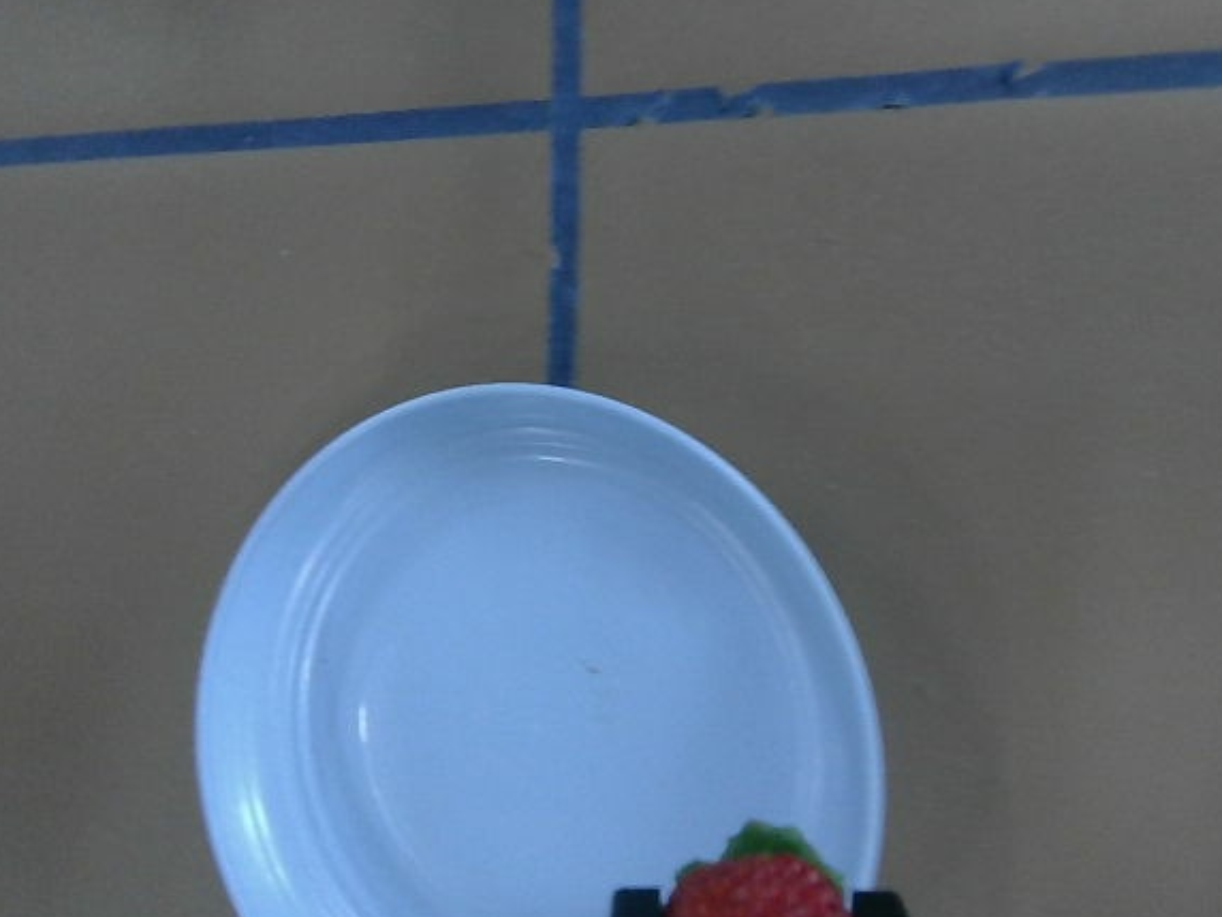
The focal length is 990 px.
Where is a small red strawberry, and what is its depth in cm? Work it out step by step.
Position in the image: (768, 886)
Opposite edges: (680, 876), (834, 876)
Span in the image = 834 − 680 = 154 px
Real span ≈ 2.4 cm
Depth = focal length × real span ÷ span in the image = 990 × 2.4 ÷ 154 = 15.4 cm
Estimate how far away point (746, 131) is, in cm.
28.8
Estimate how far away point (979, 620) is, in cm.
26.7
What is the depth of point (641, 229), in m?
0.295
